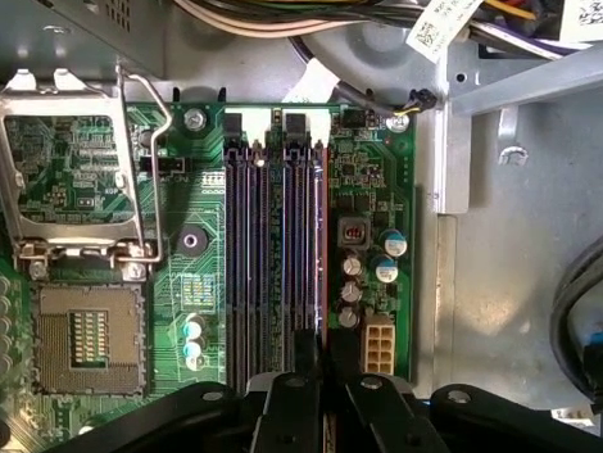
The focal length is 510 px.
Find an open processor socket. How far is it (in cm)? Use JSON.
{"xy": [82, 335], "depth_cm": 18.6}
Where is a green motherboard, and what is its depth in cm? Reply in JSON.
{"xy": [64, 214], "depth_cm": 18.4}
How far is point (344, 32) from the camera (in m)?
0.189
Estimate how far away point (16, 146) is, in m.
0.178
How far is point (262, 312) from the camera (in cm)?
18.0
